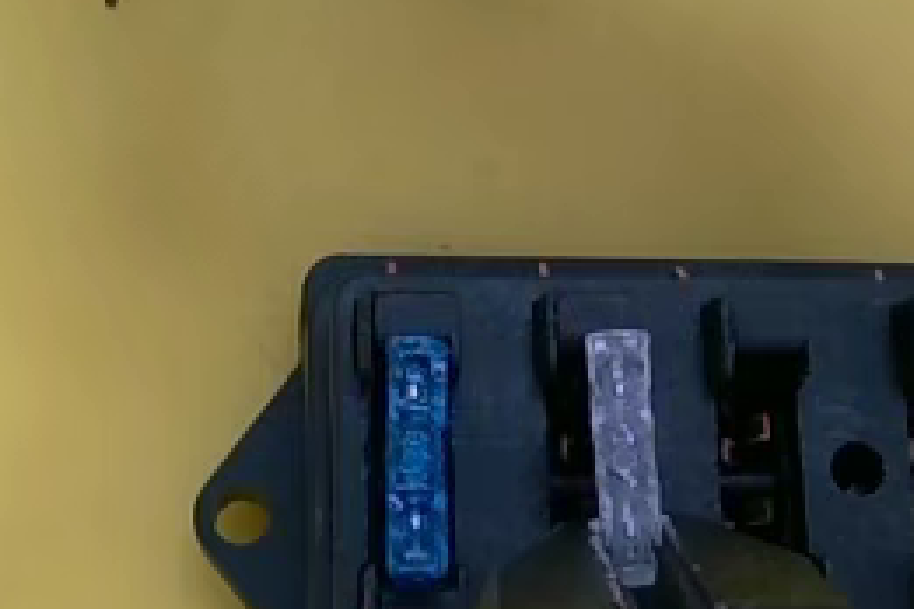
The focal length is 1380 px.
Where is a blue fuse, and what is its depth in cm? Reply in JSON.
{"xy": [414, 463], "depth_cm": 11.2}
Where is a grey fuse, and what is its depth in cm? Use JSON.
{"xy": [621, 446], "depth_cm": 11.1}
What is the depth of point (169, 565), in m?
0.132
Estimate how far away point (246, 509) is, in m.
0.131
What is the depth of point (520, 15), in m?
0.152
